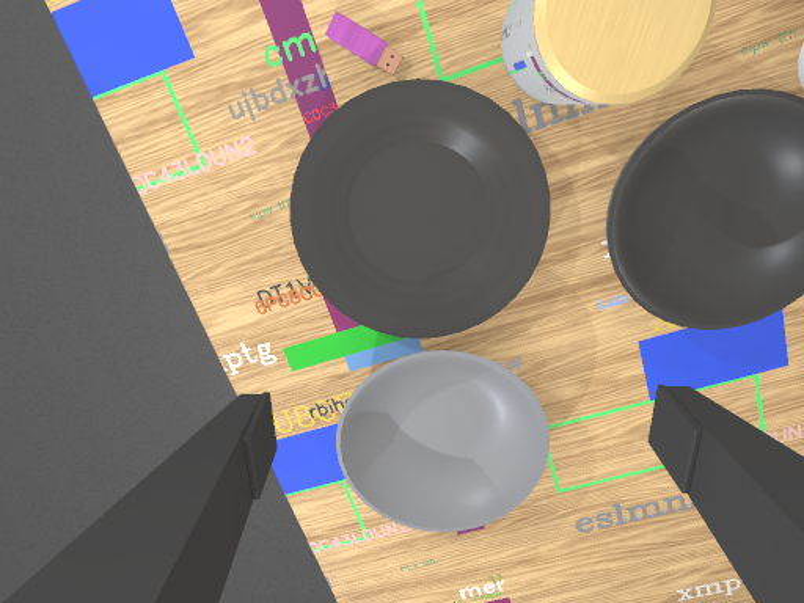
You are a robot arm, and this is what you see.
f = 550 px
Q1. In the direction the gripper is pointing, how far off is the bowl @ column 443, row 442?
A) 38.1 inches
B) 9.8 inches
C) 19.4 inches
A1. B)

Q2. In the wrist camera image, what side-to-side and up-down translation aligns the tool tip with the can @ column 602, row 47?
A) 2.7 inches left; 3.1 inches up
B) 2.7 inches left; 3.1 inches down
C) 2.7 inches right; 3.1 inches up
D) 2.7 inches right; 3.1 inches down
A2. C)

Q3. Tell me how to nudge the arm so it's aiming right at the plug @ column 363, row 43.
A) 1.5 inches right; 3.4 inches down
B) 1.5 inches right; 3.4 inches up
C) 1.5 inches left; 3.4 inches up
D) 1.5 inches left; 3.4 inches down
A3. C)

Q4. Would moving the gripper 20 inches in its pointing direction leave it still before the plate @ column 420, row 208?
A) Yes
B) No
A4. B)

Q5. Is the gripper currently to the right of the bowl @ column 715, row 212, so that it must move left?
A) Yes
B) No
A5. B)

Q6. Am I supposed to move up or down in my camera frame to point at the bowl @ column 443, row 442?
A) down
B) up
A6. A)

